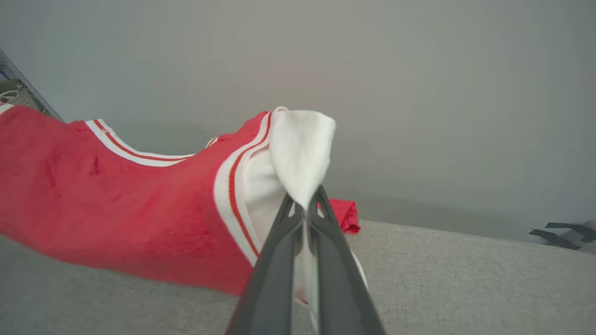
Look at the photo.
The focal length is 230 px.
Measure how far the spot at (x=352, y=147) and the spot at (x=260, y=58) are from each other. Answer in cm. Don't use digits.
Nineteen centimetres.
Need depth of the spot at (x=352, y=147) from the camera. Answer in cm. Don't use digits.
Thirty-eight centimetres.
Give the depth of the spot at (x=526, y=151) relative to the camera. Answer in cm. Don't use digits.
Thirty-two centimetres.
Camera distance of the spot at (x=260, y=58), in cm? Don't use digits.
Twenty-nine centimetres.
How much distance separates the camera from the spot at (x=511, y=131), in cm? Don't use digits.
Thirty-one centimetres.
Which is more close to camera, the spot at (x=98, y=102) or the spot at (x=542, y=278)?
The spot at (x=542, y=278).
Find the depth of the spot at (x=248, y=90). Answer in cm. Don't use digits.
Thirty-three centimetres.
